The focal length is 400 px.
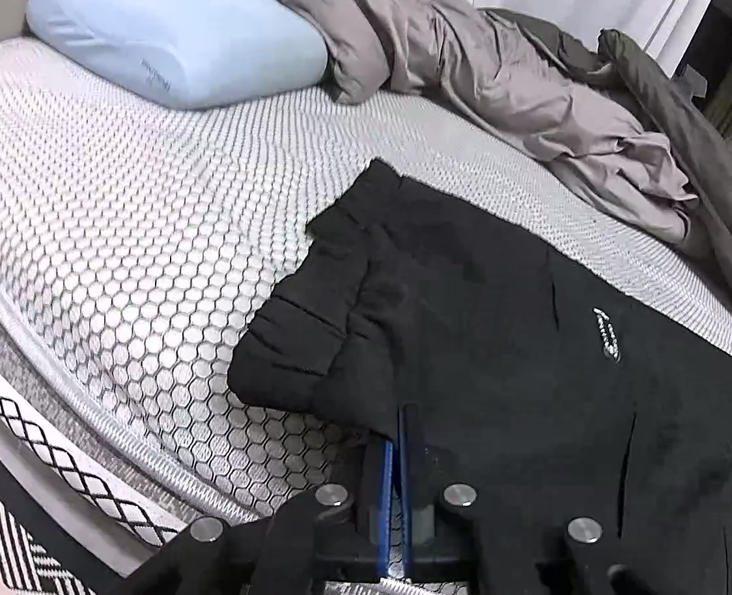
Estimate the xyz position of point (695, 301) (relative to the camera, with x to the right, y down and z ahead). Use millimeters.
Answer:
(645, -1, 590)

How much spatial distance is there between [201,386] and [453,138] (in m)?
0.62

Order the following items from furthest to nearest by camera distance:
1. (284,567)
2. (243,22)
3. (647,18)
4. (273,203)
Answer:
(647,18) > (243,22) > (273,203) > (284,567)

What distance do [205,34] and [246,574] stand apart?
58.1 cm

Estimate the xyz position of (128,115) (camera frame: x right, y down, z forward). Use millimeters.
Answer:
(-268, -205, 355)

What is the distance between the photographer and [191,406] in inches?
7.10

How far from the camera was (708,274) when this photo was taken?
722 mm

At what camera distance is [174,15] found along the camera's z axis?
405 millimetres

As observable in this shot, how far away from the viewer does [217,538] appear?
0.07 metres

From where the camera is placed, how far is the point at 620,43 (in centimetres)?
82.9

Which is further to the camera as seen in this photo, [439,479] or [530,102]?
[530,102]

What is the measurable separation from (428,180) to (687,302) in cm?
54.6

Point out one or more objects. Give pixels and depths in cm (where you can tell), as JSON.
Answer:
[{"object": "white honeycomb mattress", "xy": [101, 214]}, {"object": "light blue pillow", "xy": [180, 45], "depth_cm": 40.0}, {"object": "crumpled grey duvet", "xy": [538, 84], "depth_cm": 70.3}, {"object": "patterned rug", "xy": [17, 553]}]

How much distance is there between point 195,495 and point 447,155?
1.899 feet

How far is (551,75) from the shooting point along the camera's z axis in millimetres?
801

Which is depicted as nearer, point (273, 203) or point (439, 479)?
point (439, 479)

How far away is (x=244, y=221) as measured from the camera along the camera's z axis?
12.04 inches

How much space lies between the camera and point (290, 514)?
0.239 feet
